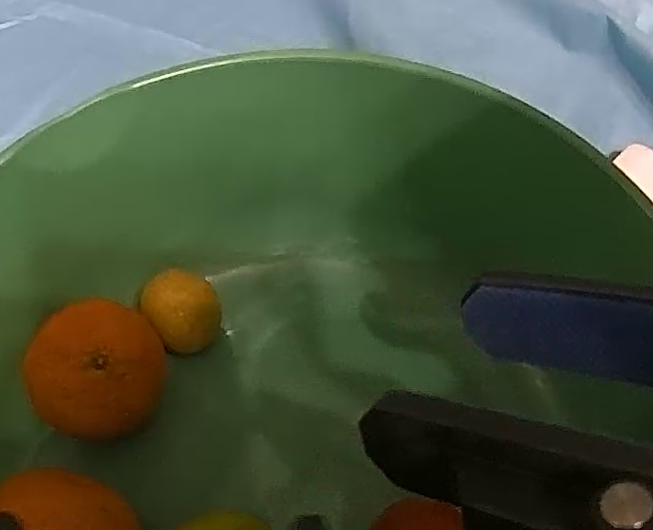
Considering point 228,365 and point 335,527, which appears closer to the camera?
point 335,527

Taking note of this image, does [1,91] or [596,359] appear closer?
[596,359]

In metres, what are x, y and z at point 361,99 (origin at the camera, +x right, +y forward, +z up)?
(0.012, 0.171, 0.047)

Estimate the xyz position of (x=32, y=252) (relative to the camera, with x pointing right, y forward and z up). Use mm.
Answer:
(-80, 156, 5)

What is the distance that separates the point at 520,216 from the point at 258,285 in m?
0.088

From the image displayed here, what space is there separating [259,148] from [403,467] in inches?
4.48

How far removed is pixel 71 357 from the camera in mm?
154

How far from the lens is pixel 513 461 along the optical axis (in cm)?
7.9

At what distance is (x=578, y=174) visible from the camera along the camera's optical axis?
0.489ft

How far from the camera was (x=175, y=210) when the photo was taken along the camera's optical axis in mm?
184

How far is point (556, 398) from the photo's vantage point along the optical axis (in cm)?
17.6

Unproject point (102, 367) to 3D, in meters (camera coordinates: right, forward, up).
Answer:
(-0.060, 0.156, -0.027)

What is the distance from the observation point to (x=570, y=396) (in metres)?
0.173

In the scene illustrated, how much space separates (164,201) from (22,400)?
0.241 ft

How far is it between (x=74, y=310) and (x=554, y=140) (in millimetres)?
139

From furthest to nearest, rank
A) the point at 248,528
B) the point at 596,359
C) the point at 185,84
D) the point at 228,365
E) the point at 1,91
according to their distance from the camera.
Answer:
the point at 1,91 > the point at 228,365 > the point at 185,84 > the point at 248,528 > the point at 596,359

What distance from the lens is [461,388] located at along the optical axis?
18.7 cm

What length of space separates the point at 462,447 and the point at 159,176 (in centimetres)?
12.5

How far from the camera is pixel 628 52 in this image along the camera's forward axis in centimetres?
30.5

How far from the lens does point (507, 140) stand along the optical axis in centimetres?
15.9

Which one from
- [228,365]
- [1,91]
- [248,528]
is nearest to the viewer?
[248,528]

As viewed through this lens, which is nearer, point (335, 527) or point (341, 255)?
point (335, 527)

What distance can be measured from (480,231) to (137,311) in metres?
0.107
